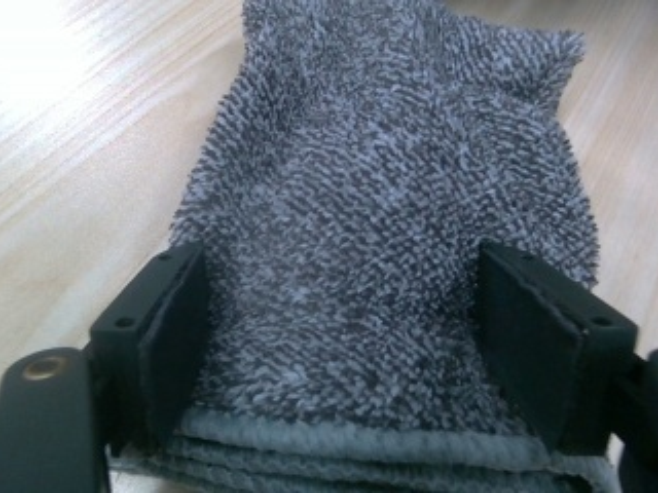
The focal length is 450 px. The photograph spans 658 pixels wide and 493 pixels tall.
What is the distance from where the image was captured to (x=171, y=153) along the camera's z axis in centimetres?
13.7

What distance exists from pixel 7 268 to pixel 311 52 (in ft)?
0.342

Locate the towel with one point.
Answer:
(387, 204)

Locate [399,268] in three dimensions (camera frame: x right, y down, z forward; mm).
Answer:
(15, 5, 98)

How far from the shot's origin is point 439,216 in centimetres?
10.4

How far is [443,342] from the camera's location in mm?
94

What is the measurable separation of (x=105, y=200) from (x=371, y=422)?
0.320ft

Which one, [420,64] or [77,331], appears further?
[420,64]

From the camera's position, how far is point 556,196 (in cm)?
11.8

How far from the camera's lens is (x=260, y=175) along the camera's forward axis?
4.50 inches

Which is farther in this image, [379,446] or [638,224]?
[638,224]

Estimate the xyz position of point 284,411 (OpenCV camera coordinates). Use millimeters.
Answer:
(-8, 31, 83)

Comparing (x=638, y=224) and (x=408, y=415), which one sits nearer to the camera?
(x=408, y=415)

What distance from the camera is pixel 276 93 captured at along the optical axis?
0.119m

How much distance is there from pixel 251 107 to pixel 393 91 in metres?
0.040

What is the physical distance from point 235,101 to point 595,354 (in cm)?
9.4

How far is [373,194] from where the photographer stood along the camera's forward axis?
10.3cm

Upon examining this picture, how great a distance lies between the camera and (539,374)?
7.6cm
